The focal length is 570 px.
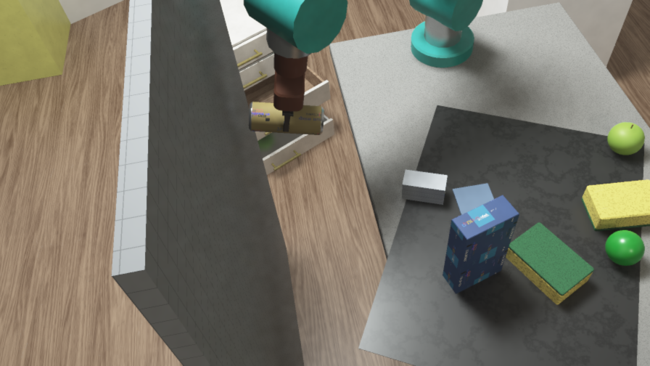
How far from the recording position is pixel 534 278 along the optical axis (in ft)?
3.022

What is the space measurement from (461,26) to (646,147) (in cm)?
42.8

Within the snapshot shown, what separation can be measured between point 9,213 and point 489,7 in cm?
198.7

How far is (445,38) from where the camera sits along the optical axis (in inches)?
48.33

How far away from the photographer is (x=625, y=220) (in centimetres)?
95.8

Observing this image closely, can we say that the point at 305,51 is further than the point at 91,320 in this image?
No

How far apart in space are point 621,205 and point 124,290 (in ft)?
2.850

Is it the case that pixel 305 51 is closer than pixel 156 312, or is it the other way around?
pixel 156 312

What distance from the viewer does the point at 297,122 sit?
1.026 metres

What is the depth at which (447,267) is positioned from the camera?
36.06 inches

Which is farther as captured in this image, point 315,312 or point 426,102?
point 315,312

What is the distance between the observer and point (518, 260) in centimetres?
93.4

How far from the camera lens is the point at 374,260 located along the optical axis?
196.6cm

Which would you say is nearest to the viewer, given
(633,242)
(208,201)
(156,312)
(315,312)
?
(156,312)

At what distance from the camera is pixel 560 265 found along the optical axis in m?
0.907

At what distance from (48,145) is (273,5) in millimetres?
1970

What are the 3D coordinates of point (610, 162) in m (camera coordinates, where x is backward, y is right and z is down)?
(-1.066, 0.531, -0.038)

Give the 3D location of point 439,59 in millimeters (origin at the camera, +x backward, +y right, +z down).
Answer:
(-1238, 248, -267)

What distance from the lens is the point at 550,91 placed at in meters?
1.191

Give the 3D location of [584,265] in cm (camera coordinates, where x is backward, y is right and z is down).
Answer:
(-90.4, 40.9, 13.0)

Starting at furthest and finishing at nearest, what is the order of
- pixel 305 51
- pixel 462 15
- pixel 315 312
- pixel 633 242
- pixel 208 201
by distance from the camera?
pixel 315 312
pixel 462 15
pixel 633 242
pixel 305 51
pixel 208 201

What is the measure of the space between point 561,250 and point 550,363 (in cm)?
17.9

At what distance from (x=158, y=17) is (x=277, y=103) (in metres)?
0.407
